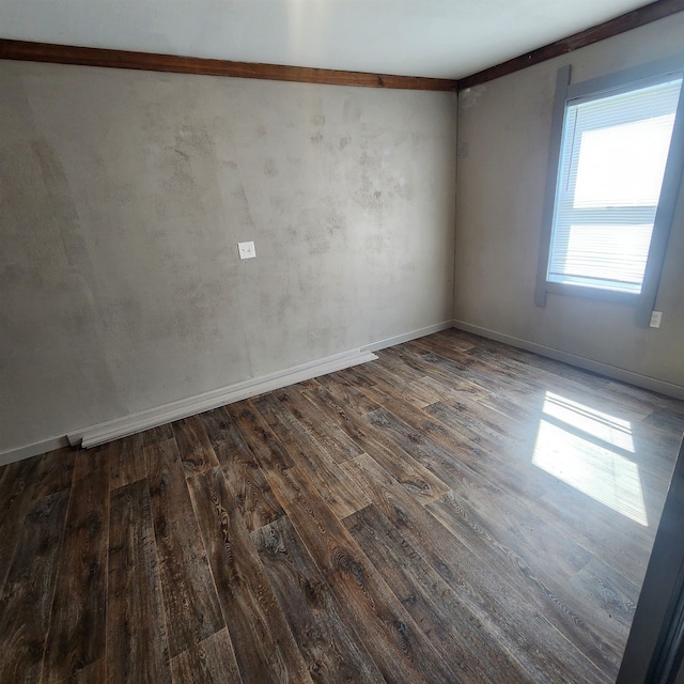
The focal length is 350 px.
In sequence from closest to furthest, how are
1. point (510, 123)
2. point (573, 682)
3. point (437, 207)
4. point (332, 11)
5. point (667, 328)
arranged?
point (573, 682), point (332, 11), point (667, 328), point (510, 123), point (437, 207)

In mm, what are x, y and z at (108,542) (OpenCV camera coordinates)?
(-1138, 976, 1717)

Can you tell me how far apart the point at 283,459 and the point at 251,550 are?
25.3 inches

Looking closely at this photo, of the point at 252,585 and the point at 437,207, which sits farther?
the point at 437,207

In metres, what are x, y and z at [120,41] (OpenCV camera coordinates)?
(-1.26, -1.72, 2.01)

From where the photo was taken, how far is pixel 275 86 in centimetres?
262

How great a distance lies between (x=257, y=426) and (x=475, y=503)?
5.01 feet

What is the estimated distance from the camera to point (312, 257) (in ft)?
10.2

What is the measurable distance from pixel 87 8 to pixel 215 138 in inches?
35.2

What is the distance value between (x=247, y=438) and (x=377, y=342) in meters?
1.78

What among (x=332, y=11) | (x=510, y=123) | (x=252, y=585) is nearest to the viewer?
(x=252, y=585)

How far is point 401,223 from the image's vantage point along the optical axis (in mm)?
3508

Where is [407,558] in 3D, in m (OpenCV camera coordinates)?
(0.29, 0.94, 1.53)

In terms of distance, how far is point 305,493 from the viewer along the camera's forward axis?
193 cm

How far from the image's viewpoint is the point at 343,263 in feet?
10.8

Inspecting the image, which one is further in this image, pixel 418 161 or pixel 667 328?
pixel 418 161

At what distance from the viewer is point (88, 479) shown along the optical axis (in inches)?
84.7

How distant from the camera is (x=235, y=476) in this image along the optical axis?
2092 mm

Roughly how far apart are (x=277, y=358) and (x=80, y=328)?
145 cm

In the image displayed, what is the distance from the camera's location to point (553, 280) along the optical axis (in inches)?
121

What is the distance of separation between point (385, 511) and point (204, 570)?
865 mm

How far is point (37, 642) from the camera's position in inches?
52.1

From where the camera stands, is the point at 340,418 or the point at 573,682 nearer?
the point at 573,682
